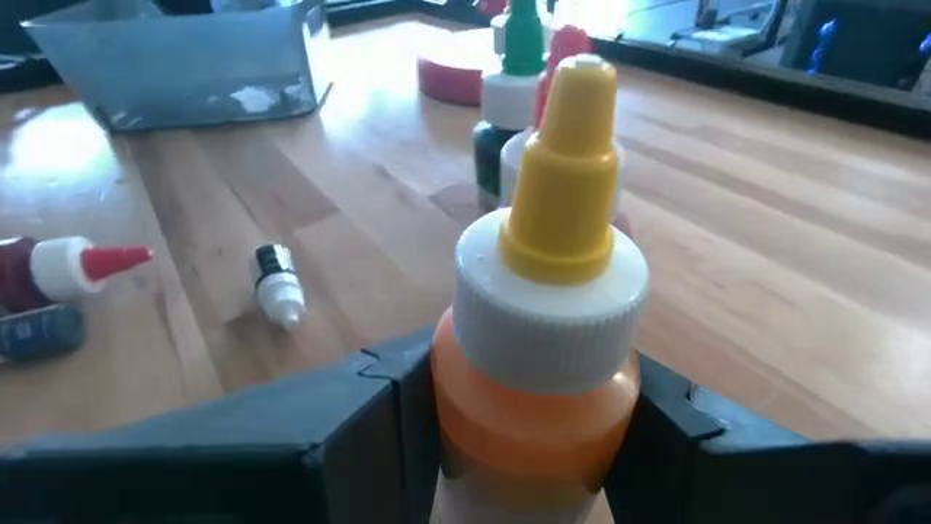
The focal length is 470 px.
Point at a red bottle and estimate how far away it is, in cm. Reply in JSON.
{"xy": [56, 270], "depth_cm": 20.1}
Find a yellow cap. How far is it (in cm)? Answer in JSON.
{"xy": [557, 237], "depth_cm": 6.2}
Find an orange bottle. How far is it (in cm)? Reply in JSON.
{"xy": [531, 358], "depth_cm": 6.4}
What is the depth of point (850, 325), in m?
0.187
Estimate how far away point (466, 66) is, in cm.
39.4
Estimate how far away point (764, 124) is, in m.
0.335
